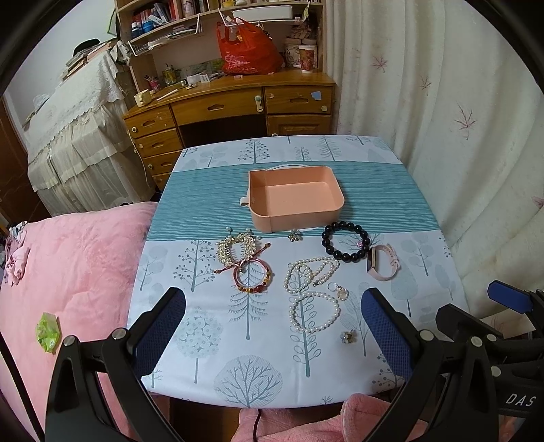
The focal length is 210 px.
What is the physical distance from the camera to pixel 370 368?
0.769 feet

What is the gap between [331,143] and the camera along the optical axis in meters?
0.552

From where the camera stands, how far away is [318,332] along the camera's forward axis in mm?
280

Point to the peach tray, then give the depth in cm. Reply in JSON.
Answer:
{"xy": [295, 196], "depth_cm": 43.7}

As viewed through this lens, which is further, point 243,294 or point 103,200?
point 103,200

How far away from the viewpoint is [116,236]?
58.0 cm

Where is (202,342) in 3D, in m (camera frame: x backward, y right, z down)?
(-0.280, -0.106, 0.175)

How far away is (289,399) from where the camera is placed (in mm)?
223

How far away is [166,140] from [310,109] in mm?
813

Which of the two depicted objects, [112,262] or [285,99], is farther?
[285,99]

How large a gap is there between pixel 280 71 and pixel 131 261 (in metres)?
1.163

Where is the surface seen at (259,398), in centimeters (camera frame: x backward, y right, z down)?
(-22.6, -1.6, 23.8)

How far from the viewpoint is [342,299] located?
30.2 centimetres

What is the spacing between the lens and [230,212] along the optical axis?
1.397 ft

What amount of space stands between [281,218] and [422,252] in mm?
290

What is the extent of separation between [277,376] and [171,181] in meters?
0.511

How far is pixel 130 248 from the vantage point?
56.5cm

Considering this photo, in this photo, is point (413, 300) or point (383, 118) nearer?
point (413, 300)
